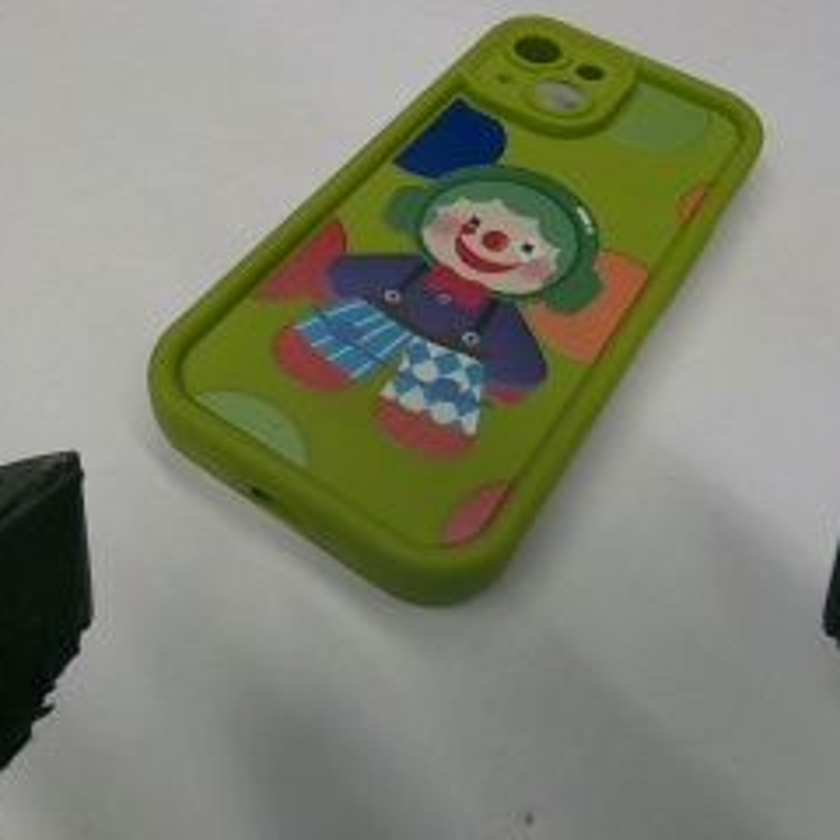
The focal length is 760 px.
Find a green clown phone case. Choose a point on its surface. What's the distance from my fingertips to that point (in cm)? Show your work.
Where the fingertips would meet: at (441, 464), depth ≈ 11.2 cm
Green clown phone case: at (383, 376), depth ≈ 14.3 cm
Forward = object depth - fingertip depth = 14.3 - 11.2 = 3.1 cm
Right of the fingertips ≈ -0.8 cm
Down from the fingertips ≈ -1.5 cm
Distance = sqrt(forward^2 + right^2 + down^2) = sqrt(3.1^2 + (-0.8)^2 + (-1.5)^2) = 3.5 cm
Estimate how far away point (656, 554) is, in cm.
13.6
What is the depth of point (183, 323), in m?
0.144
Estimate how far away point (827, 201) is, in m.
0.185
